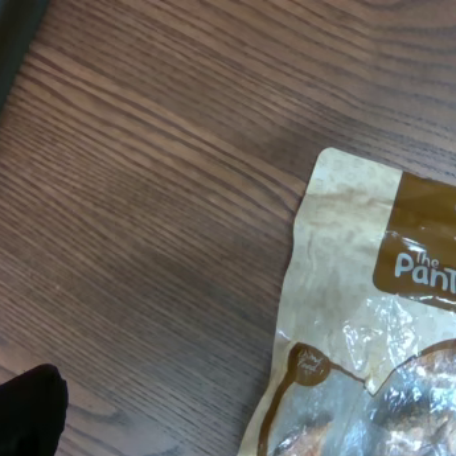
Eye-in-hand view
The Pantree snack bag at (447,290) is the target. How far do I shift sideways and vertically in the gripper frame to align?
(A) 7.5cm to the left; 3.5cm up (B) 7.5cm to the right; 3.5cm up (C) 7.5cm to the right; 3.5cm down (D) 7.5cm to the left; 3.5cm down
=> (C) 7.5cm to the right; 3.5cm down
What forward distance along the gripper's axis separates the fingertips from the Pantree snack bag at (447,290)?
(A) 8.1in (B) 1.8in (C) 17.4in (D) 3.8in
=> (D) 3.8in
